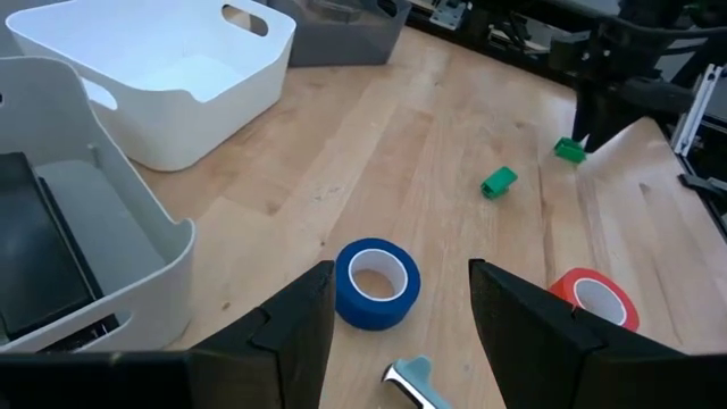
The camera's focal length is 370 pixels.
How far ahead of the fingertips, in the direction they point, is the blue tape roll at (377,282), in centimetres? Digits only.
14.0

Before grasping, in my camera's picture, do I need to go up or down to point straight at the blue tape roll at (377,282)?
down

